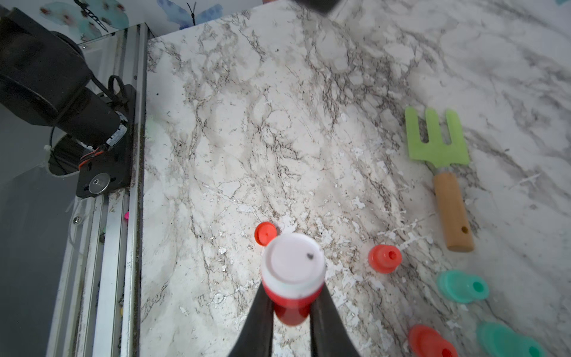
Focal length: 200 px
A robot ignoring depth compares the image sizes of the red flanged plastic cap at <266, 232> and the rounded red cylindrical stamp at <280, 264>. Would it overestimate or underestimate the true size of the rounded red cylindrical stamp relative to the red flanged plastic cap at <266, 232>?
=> Overestimate
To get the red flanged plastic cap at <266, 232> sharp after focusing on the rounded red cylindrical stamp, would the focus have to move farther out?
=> Yes
